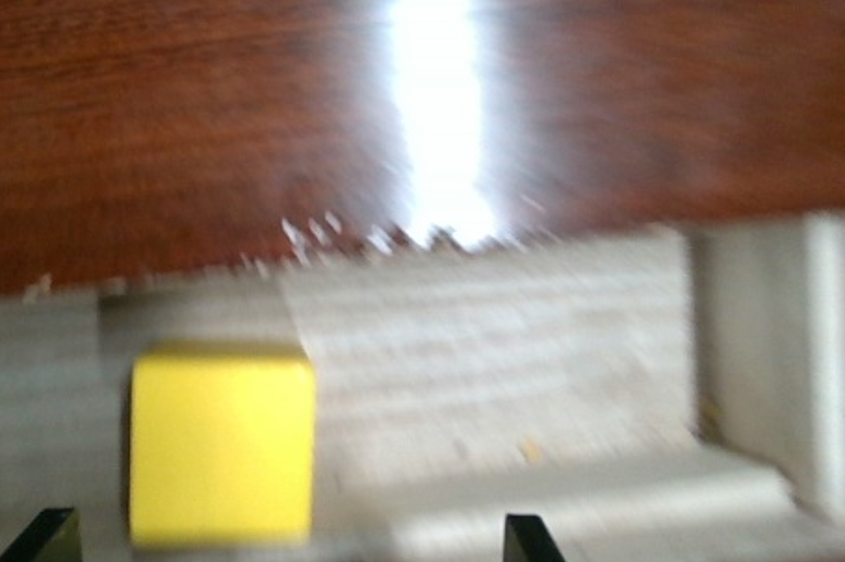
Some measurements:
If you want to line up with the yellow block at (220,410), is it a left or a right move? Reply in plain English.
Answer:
The side of the gripper that the yellow block at (220,410) is on is the left.
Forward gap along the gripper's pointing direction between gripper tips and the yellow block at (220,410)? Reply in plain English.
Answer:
The forward offset of the yellow block at (220,410) from the gripper's fingertips along the approach axis is 0.042 m.
